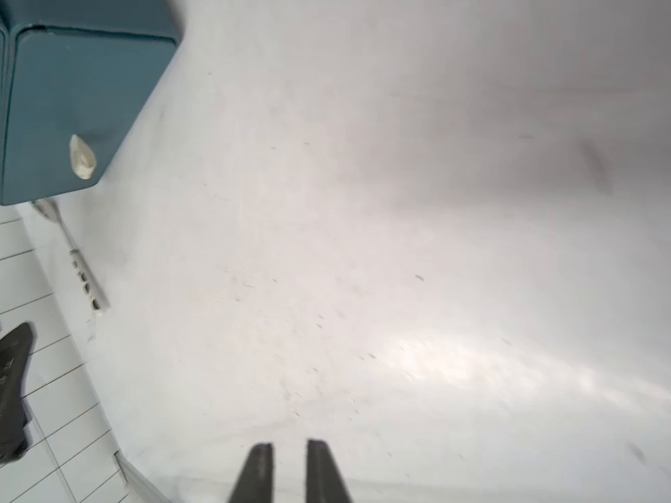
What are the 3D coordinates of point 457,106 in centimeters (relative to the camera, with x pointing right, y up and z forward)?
(3.7, 4.2, 11.5)

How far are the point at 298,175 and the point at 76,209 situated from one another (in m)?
0.338

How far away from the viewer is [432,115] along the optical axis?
120 millimetres

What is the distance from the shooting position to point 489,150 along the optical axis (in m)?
0.114

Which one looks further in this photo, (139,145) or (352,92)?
(139,145)

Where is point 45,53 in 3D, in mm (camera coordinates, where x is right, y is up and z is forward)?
(-122, 78, 132)

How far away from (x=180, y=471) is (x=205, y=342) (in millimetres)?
256

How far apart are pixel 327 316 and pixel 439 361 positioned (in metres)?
0.056

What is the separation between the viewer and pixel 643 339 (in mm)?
107

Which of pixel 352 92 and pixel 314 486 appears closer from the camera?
pixel 314 486

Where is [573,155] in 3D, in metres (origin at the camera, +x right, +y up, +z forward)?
(0.063, 0.024, 0.103)

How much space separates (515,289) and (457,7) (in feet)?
0.269

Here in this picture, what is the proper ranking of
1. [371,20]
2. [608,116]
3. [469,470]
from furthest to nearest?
[469,470] > [371,20] > [608,116]

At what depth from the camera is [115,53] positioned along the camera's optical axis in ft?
0.507

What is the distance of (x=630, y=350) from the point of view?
109 millimetres

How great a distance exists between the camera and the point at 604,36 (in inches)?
3.69

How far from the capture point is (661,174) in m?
0.095

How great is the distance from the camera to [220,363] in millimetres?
259

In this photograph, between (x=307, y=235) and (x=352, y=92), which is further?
(x=307, y=235)

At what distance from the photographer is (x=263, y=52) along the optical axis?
0.150m

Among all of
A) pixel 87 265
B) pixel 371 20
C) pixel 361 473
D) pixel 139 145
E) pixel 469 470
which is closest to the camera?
pixel 371 20

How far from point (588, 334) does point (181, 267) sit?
0.237 metres

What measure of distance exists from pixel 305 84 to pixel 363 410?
0.148m
